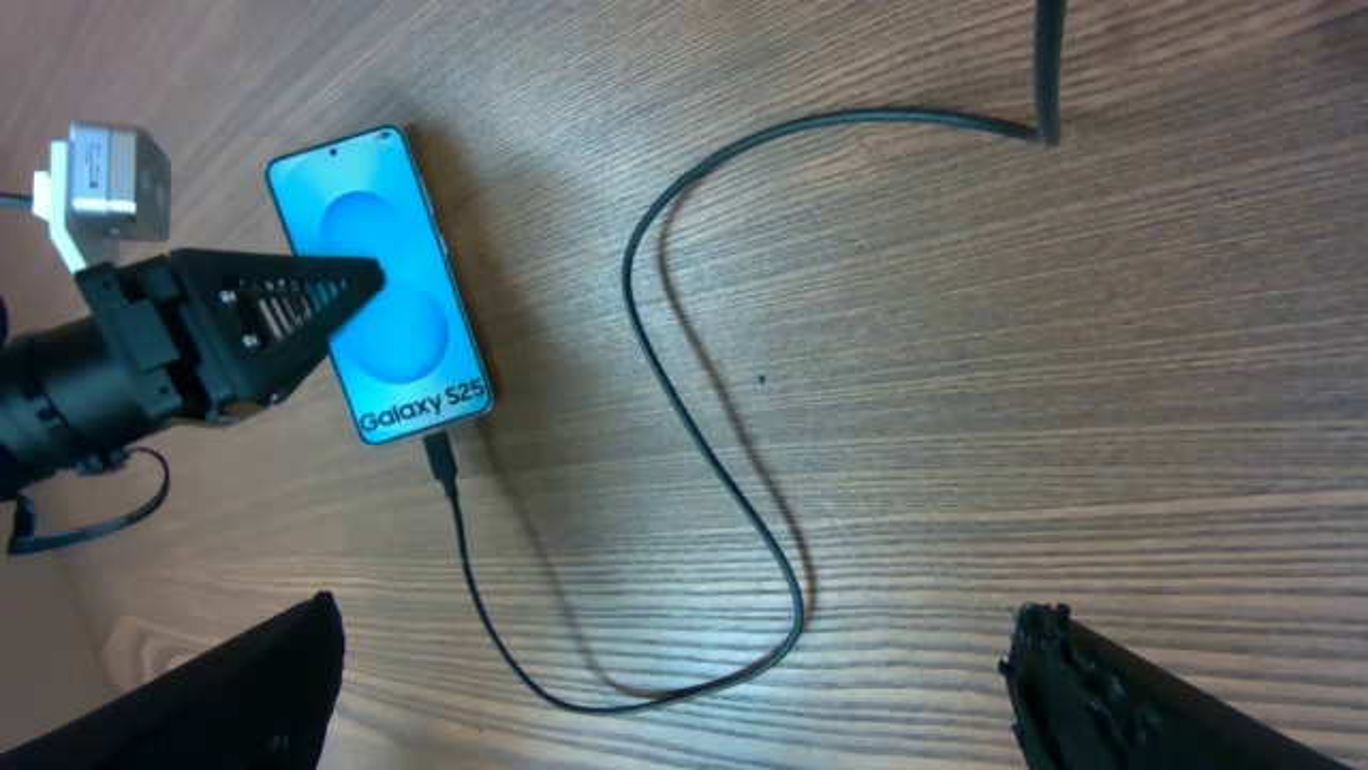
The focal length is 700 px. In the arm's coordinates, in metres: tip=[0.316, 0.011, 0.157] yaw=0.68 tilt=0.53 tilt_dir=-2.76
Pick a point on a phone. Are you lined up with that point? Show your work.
Phone: pixel (353, 204)
Where the gripper would land: (923, 368)
Error right in the image ≈ -0.261 m
Error up in the image ≈ 0.050 m
Image right, in the arm's axes = (cos(yaw), sin(yaw)) = (cos(0.68), sin(0.68)) = (0.778, 0.629)
Image up, in the arm's axes = (-sin(yaw), cos(yaw)) = (-0.629, 0.778)
Move = error right × image right + error up × image up = -0.261 × (0.778, 0.629) + 0.050 × (-0.629, 0.778) = (-0.235, -0.125) m
Goal = tip + move = (0.316, 0.011) + (-0.235, -0.125) = (0.081, -0.114) m
Distance to move = √((-0.235)² + (-0.125)²) = 0.266 m
Lined up (within 0.02 m)? 0.266 ≥ 0.02, so no
